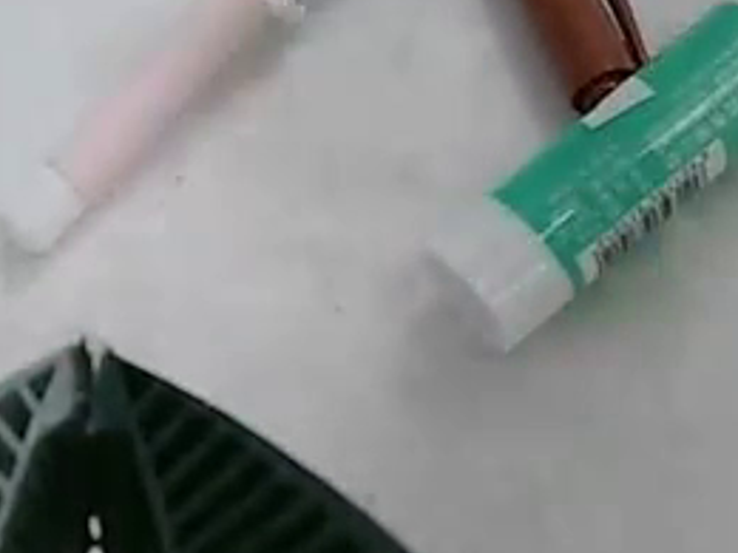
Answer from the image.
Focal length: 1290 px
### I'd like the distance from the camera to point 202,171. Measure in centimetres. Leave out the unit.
21.4

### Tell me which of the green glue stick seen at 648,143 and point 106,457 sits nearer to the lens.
point 106,457

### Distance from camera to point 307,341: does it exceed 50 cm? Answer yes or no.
no

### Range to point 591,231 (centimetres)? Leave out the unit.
18.4

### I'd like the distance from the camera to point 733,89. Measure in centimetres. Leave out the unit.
19.1

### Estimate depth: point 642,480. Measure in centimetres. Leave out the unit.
18.8

